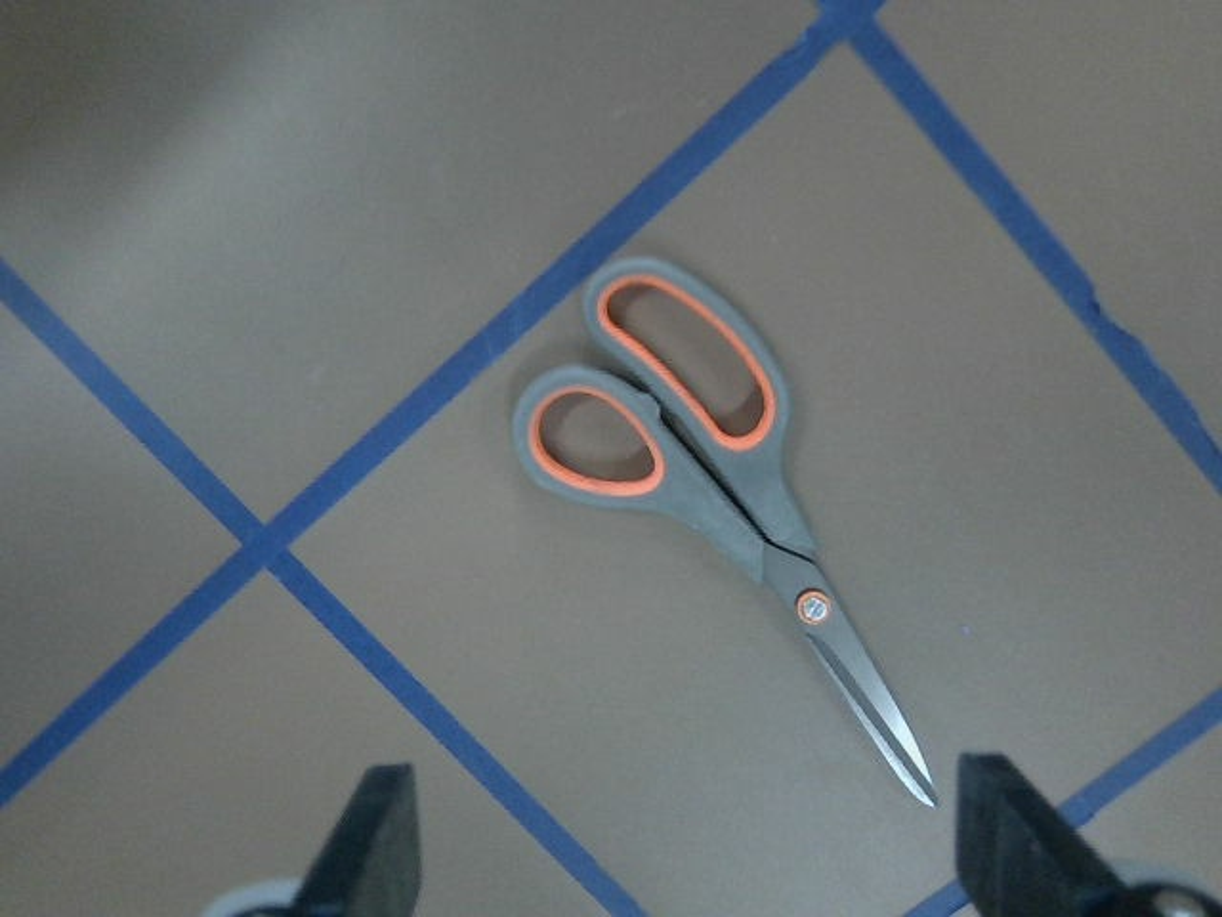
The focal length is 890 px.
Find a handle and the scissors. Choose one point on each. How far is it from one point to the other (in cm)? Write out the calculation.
Handle: pixel (749, 459), depth ≈ 27.0 cm
Scissors: pixel (715, 478), depth ≈ 28.1 cm
Gap in the image plane ≈ 1.1 cm
Depth gap = 28.1 − 27.0 = 1.1 cm
Straight-line distance = √(gap in the image plane² + depth gap²) = √(1.1² + 1.1²) = 1.6 cm
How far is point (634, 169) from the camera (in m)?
0.267
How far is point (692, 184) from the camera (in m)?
0.267
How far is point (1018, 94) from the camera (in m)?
0.258
